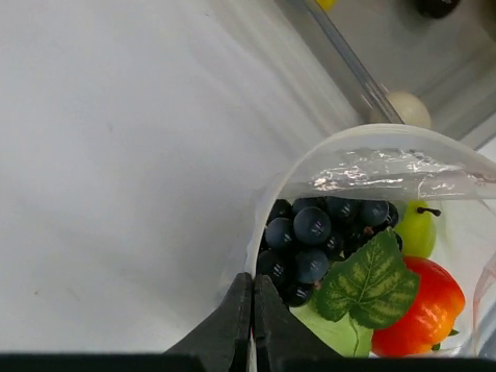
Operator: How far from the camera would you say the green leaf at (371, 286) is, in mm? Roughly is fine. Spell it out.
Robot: Two hundred five millimetres.
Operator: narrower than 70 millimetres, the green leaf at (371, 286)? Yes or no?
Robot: Yes.
